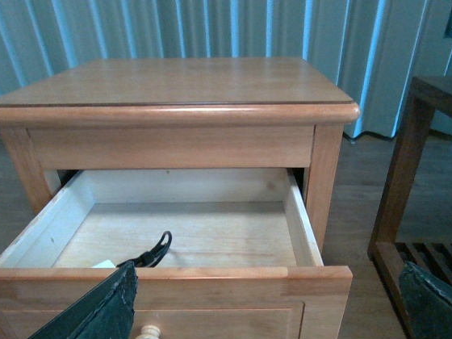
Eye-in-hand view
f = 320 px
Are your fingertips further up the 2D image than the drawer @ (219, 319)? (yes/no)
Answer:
Yes
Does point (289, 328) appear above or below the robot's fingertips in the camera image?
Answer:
Below
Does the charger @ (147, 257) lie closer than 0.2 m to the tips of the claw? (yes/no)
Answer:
No
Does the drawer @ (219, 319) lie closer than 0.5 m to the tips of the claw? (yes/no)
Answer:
Yes
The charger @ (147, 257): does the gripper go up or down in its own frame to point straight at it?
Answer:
Down
